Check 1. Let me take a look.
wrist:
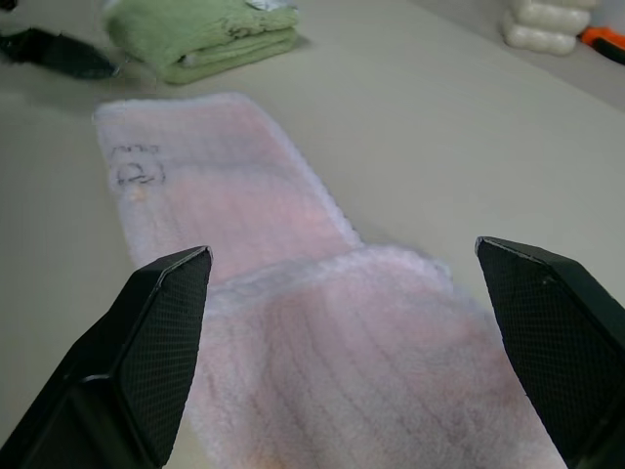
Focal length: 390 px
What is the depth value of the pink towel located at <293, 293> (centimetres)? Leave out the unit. 20.1
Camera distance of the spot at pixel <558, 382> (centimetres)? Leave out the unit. 7.0
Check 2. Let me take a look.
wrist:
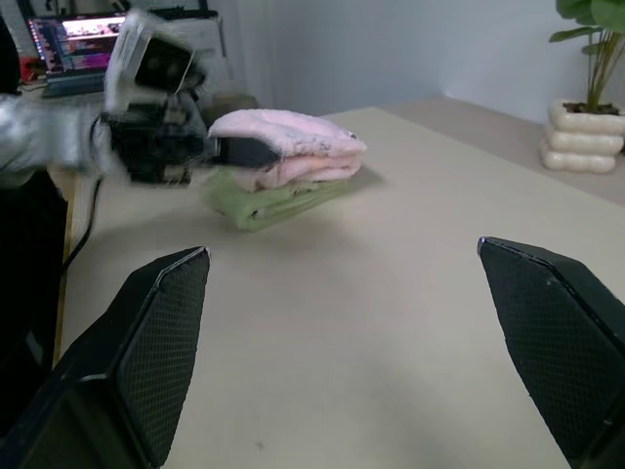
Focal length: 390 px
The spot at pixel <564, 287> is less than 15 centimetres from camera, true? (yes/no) Yes.
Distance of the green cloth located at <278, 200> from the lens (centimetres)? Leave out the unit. 45.2
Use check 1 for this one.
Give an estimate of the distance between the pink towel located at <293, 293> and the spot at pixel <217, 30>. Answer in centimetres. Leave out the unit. 28.2
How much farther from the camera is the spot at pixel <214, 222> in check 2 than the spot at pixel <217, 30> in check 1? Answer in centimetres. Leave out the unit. 10.9
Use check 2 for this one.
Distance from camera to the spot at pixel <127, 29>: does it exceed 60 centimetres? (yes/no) No.
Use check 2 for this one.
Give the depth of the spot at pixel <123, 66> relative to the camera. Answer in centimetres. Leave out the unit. 27.1
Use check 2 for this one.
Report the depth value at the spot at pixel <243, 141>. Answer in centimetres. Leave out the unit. 31.0
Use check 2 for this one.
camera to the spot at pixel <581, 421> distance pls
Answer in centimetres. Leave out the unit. 6.4
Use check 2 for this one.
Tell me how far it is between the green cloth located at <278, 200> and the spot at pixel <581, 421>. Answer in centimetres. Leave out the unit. 40.2
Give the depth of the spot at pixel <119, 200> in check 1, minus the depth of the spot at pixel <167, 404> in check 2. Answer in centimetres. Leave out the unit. 17.3
